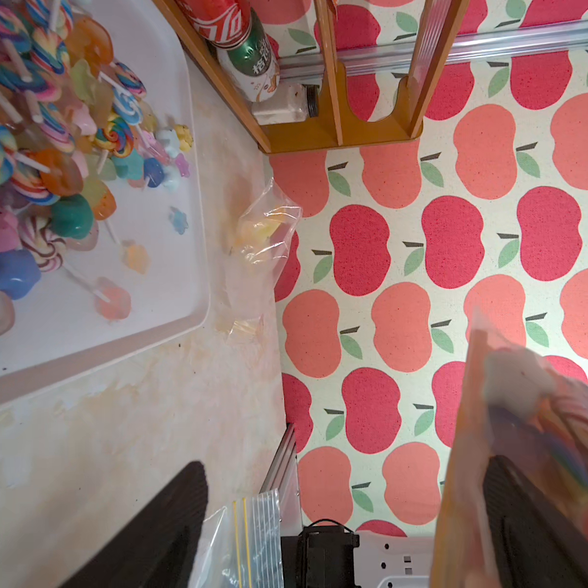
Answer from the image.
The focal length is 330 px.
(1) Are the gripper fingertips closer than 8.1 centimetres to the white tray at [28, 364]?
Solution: no
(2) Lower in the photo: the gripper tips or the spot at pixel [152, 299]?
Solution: In the photo, the gripper tips appear lower than the spot at pixel [152, 299].
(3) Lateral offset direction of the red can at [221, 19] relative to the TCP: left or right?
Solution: Confirmed: left.
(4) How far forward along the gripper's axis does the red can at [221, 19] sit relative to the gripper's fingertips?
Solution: Looks like 31.9 centimetres.
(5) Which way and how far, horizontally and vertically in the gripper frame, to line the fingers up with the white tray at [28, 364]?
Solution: Move the gripper 15.9 centimetres left and 2.0 centimetres down.
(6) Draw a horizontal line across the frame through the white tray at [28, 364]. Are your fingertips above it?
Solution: No.
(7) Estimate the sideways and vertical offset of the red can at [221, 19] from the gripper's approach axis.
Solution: To center the red can at [221, 19] on the tool axis, the gripper moves 11.1 centimetres left and 16.0 centimetres up.
